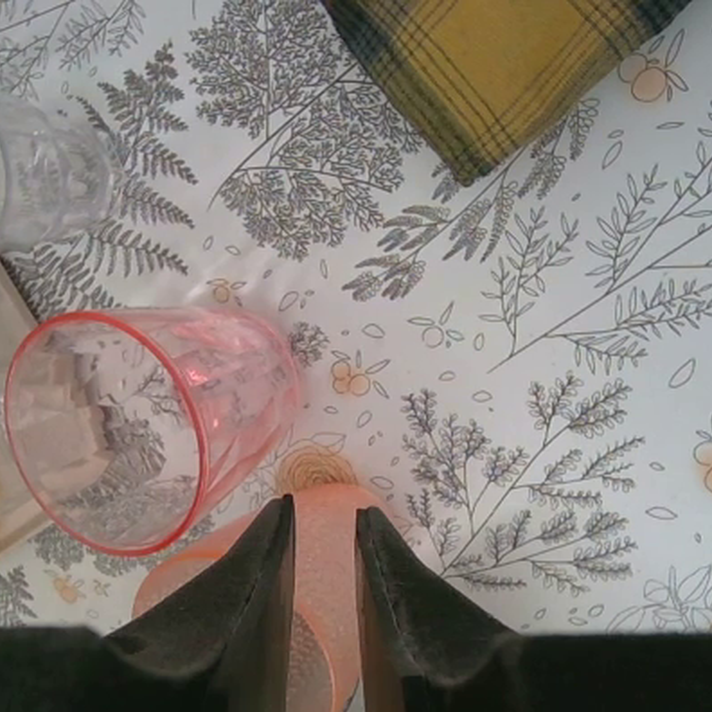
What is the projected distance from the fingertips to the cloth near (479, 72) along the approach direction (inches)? about 5.5 inches
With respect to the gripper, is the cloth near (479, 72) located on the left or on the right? right
